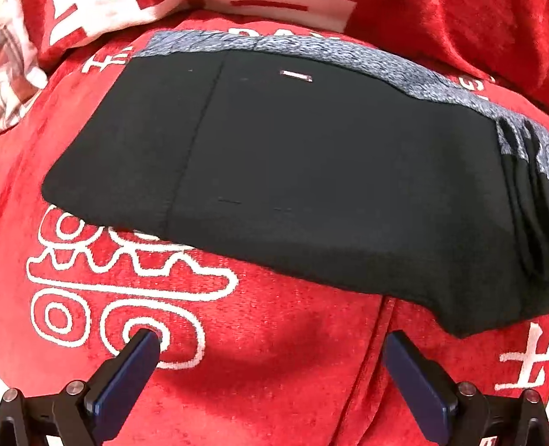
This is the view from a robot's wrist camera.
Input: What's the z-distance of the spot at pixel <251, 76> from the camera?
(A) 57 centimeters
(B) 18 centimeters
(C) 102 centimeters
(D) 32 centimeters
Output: B
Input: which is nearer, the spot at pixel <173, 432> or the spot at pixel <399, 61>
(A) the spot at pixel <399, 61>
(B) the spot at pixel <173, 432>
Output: B
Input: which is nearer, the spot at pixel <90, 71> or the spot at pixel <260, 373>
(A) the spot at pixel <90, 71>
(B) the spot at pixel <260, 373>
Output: B
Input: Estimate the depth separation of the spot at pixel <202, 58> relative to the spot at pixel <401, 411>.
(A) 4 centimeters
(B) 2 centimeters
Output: A
